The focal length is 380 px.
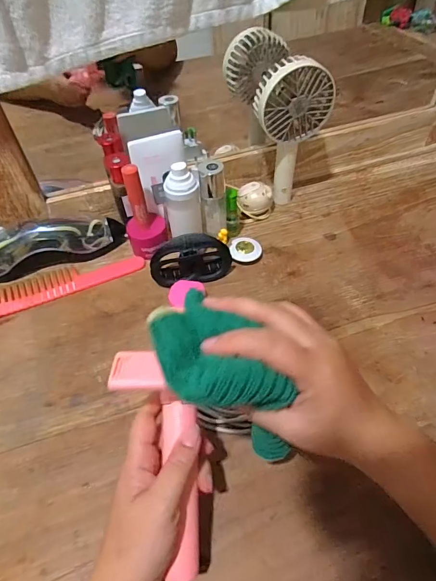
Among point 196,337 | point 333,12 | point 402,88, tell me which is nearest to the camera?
point 196,337

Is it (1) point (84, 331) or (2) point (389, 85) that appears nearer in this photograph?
(1) point (84, 331)

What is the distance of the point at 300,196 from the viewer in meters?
0.588

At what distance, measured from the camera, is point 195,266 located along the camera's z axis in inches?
18.77

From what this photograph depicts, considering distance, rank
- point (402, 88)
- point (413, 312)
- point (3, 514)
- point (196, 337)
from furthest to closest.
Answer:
point (402, 88), point (413, 312), point (3, 514), point (196, 337)

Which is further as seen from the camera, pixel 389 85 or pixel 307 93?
pixel 389 85

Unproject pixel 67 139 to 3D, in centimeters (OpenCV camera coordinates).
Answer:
(-29.2, -29.4, 73.7)

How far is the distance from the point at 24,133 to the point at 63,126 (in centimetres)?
7.4

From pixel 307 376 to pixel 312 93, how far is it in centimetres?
36.7

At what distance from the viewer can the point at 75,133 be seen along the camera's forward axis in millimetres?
753

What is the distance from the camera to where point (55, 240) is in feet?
1.739

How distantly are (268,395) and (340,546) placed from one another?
17.6 cm

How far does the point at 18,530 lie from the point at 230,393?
0.252m

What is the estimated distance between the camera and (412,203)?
22.16 inches

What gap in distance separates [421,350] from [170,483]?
0.301 m

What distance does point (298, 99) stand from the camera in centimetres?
45.1

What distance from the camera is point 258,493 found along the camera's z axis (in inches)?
12.98

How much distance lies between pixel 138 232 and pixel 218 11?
262 mm

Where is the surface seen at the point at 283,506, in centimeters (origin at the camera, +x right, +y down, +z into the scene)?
(5.5, 18.3, 32.2)

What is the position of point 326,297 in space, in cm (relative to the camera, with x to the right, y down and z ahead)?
(13.2, 0.9, 46.3)

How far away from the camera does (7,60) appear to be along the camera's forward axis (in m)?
0.368

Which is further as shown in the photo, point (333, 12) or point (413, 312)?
point (333, 12)

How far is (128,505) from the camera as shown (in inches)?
9.85
